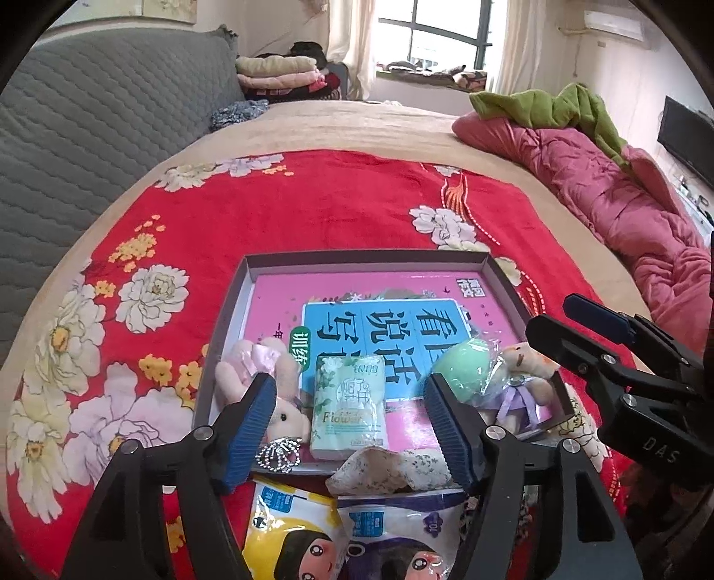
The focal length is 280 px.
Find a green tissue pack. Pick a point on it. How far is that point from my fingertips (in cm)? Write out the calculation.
Where the fingertips would meet: pixel (351, 377), depth: about 13.1 cm
Green tissue pack: pixel (349, 413), depth: about 17.7 cm
Ahead = object depth - fingertip depth = 17.7 - 13.1 = 4.6 cm
Right of the fingertips: about -0.2 cm
Down from the fingertips: about 3.8 cm
Straight-line distance = sqrt(ahead^2 + right^2 + down^2) = sqrt(4.6^2 + (-0.2)^2 + 3.8^2) = 6.0 cm
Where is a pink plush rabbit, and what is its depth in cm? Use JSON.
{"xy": [282, 371], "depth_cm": 19.8}
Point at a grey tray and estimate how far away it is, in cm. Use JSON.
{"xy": [232, 308], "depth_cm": 25.7}
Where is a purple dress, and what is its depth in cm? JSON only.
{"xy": [522, 393], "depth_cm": 17.1}
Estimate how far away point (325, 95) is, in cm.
138.5
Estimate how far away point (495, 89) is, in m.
1.81
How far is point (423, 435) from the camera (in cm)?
19.5
